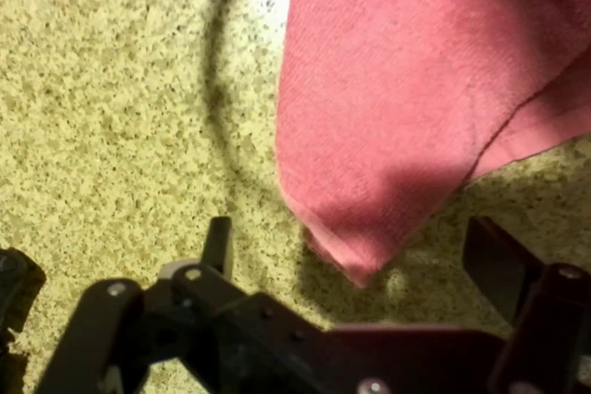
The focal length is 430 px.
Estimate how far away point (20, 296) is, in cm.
31.7
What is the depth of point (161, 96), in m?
0.252
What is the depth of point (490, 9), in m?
0.197
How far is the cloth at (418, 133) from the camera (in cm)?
20.3
